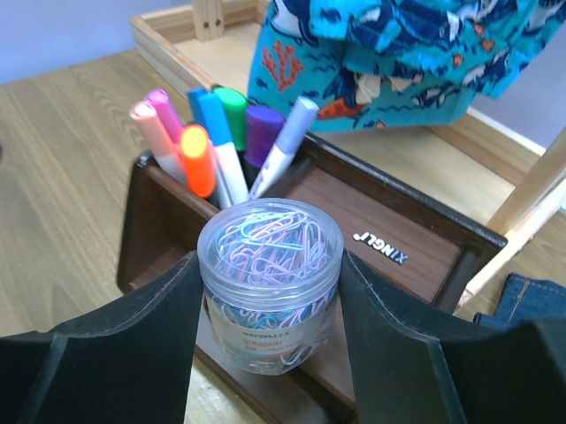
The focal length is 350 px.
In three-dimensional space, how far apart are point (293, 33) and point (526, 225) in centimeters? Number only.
25.6
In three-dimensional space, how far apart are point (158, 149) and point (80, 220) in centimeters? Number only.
19.6
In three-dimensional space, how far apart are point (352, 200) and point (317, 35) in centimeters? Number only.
13.6
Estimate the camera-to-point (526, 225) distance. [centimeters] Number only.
29.5
